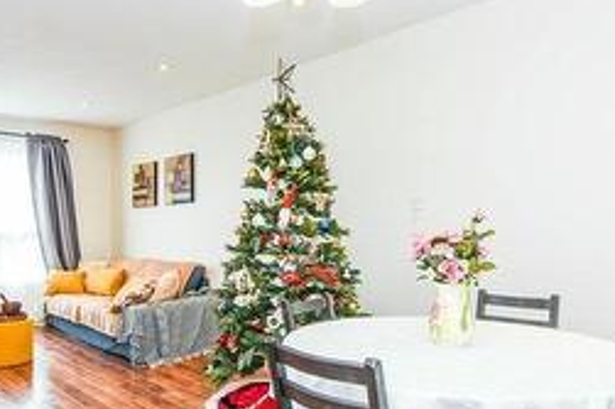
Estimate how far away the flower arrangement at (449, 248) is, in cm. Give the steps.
Edge pixels: (413, 250), (491, 250)
Actual span ≈ 27.6 cm
Apparent span = 491 − 413 = 78 px
Focal length ≈ 530 px
Distance = focal length × actual span ÷ apparent span = 530 × 27.6 ÷ 78 = 187.5 cm
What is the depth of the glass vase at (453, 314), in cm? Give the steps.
Edge pixels: (453, 284), (453, 346)
Actual span ≈ 21.3 cm
Apparent span = 346 − 284 = 62 px
Distance = focal length × actual span ÷ apparent span = 530 × 21.3 ÷ 62 = 182.1 cm
